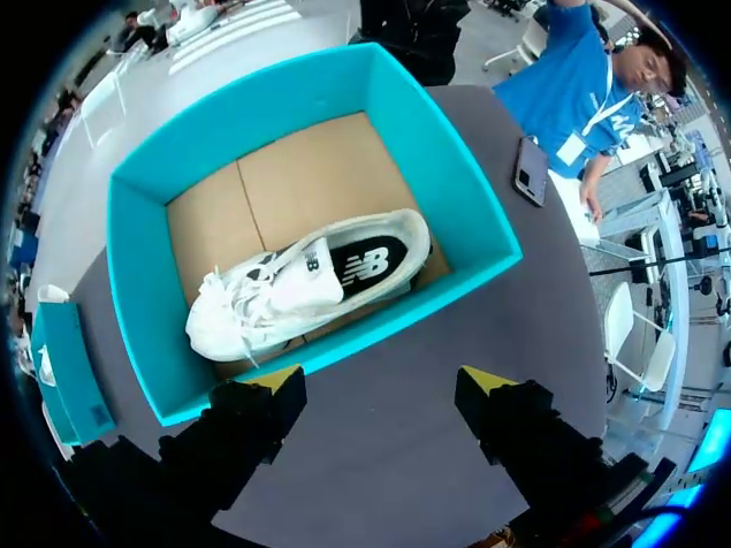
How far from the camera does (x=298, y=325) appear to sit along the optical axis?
0.181 metres

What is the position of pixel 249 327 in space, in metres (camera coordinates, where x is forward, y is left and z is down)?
(0.198, 0.106, 0.047)

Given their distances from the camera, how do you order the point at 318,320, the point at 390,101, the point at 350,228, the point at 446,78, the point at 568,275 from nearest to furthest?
1. the point at 318,320
2. the point at 350,228
3. the point at 390,101
4. the point at 568,275
5. the point at 446,78

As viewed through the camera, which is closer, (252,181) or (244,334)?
(244,334)

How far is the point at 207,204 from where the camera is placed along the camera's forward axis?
0.290 meters

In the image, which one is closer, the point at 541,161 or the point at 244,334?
the point at 244,334

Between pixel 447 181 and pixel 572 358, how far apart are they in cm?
41.8

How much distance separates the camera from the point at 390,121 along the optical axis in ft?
0.886

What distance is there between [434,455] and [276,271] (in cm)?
34.1

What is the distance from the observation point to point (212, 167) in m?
0.282

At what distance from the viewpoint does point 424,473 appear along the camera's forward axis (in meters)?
0.277

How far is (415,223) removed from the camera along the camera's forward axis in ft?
0.604

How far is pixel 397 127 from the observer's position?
0.264 m

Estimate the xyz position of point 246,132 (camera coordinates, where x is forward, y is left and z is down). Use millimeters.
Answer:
(260, 164, -191)

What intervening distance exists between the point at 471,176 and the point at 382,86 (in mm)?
172

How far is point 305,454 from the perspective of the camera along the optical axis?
0.885 feet

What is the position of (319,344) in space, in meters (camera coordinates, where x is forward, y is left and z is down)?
(0.215, 0.043, 0.065)

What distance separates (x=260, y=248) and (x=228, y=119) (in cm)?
17.6

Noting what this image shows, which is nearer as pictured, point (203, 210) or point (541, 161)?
point (203, 210)

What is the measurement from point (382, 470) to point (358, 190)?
0.407 meters

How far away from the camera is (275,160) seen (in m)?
0.305

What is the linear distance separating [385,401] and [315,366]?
179 mm

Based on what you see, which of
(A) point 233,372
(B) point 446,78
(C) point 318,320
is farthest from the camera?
(B) point 446,78
